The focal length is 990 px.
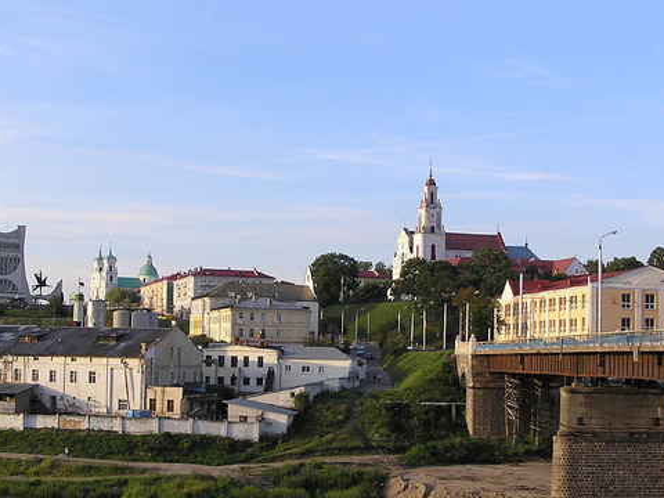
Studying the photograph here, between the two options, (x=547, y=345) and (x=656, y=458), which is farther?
(x=547, y=345)

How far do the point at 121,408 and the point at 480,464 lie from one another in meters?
27.1

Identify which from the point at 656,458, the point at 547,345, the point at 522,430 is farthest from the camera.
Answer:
the point at 522,430

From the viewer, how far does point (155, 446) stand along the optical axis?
64280 millimetres

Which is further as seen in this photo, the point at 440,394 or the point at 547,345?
the point at 440,394

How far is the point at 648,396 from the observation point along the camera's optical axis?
4807 cm

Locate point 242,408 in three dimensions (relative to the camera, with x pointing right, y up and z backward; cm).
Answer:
(-609, -1092, -6787)

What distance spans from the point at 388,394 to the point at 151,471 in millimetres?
20966

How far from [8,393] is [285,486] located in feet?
88.5

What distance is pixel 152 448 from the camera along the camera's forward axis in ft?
210

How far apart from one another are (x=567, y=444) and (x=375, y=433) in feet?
69.2

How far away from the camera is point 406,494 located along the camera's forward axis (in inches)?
2127

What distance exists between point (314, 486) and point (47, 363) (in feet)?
94.9

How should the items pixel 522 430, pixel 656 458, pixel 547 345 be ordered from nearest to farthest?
1. pixel 656 458
2. pixel 547 345
3. pixel 522 430

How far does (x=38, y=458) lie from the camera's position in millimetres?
62878

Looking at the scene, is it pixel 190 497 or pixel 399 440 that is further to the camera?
pixel 399 440

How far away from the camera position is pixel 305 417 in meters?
69.7

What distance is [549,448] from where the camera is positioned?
213ft

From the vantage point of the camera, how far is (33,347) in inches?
3073

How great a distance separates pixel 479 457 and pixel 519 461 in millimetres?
2596

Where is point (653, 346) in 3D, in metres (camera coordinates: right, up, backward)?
(13.92, -4.22, -42.66)

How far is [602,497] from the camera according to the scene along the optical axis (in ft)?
155

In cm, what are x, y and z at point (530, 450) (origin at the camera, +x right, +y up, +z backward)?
(1303, -1321, -6484)
